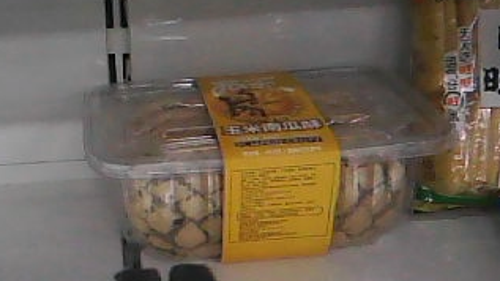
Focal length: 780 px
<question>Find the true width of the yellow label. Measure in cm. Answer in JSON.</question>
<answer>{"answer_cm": 7.1}</answer>
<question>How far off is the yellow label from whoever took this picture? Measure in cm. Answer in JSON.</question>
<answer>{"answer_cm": 48.1}</answer>
